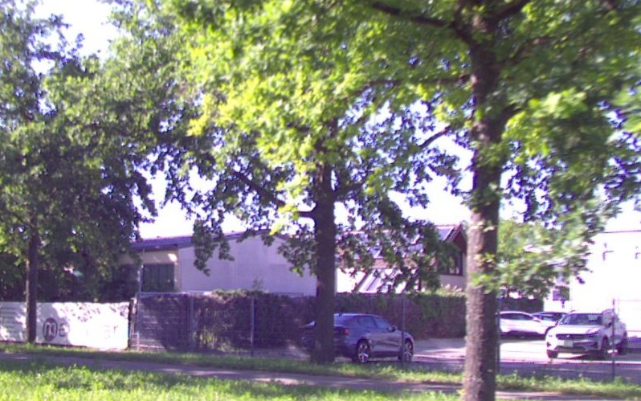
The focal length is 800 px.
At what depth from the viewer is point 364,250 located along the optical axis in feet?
68.0

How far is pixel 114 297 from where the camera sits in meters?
33.8

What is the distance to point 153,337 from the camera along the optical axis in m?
27.4

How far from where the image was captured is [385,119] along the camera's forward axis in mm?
10406

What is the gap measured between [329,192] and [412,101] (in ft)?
32.5

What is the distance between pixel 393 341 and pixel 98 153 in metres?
9.17

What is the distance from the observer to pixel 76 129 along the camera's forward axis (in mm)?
17929

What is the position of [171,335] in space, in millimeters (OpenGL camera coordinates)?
(-5498, -4837, -29076)

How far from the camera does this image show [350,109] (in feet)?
33.3

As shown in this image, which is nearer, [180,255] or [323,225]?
[323,225]

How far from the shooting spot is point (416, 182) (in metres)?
19.6

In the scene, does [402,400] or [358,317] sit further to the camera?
[358,317]

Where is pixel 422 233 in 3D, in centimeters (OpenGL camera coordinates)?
(235, -79, -1977)

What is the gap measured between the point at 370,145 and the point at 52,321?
74.4ft

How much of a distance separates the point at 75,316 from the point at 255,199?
12.6m

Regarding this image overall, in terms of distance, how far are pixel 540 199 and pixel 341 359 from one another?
5703 mm

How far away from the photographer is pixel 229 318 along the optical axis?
98.8ft

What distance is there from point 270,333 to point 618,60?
26.9 m

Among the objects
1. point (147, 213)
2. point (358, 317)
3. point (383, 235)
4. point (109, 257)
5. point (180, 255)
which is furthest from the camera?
point (180, 255)

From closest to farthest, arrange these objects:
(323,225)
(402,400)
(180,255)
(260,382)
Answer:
(402,400)
(260,382)
(323,225)
(180,255)

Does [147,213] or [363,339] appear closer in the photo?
[363,339]

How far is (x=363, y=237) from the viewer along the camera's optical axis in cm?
2066

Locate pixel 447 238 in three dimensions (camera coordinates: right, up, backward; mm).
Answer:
(2990, -927, -20327)
